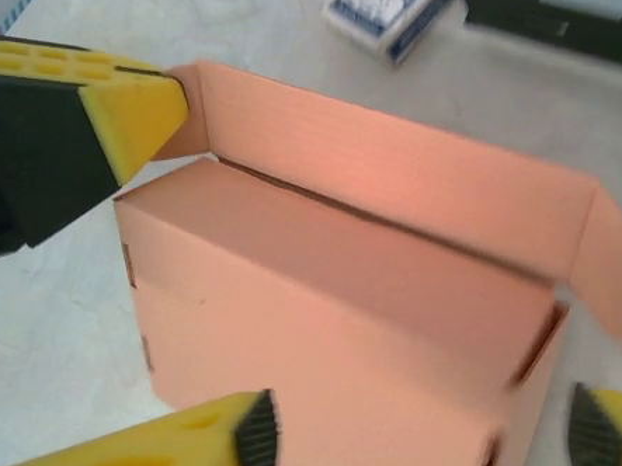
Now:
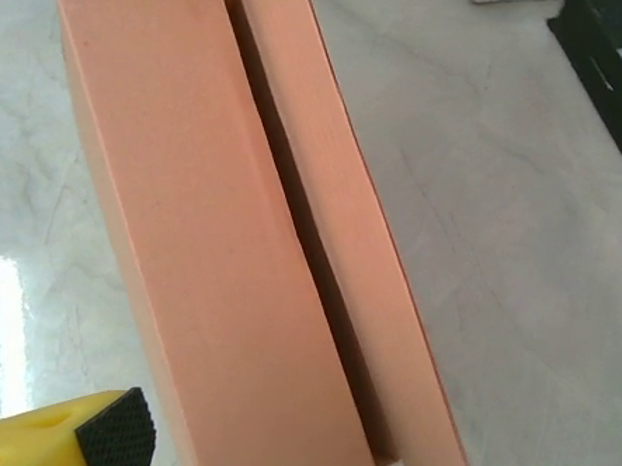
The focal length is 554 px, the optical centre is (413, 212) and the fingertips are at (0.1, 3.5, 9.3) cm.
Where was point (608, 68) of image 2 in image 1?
[547, 12]
